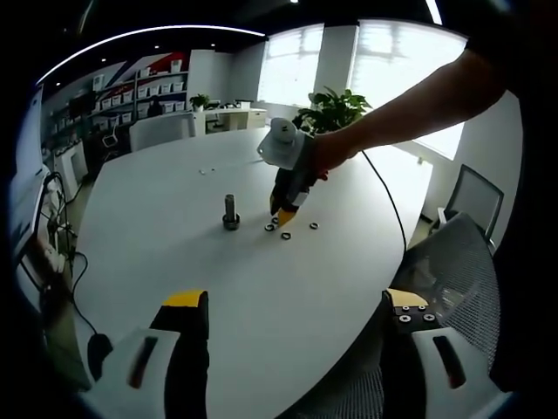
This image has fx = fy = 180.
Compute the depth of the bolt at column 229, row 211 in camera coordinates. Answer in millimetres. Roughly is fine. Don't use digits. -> three hundred thirty-six millimetres
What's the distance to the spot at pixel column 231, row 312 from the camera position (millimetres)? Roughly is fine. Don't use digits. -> two hundred sixteen millimetres
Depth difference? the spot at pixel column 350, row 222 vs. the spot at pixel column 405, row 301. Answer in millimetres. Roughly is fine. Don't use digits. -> three hundred forty-five millimetres
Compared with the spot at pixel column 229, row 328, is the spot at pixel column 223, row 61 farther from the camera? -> yes
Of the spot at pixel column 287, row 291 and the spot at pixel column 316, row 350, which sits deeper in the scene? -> the spot at pixel column 287, row 291
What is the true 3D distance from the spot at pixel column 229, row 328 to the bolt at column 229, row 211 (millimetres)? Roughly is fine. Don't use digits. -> two hundred nine millimetres
